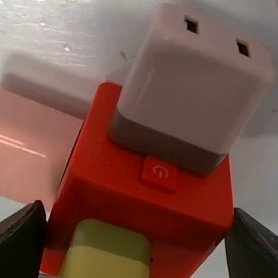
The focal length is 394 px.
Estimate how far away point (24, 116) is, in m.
0.153
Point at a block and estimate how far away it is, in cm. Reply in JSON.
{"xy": [104, 175], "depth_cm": 12.4}
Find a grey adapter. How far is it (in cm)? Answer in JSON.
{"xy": [195, 89], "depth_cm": 11.9}
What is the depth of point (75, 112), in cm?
17.7
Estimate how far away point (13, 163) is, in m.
0.153
